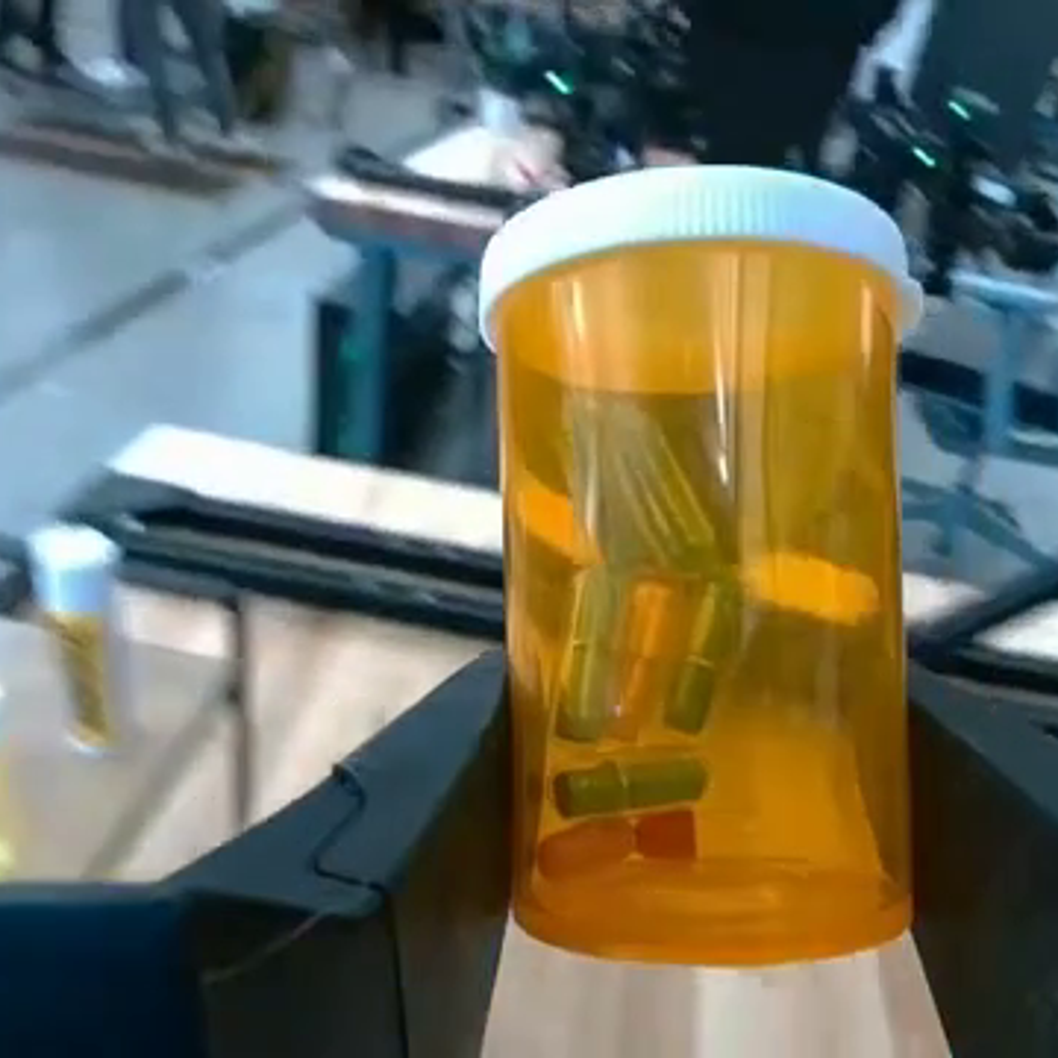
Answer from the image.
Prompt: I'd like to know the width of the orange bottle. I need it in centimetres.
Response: roughly 4 cm

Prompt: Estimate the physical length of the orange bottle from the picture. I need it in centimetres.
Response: It measures roughly 7 cm.

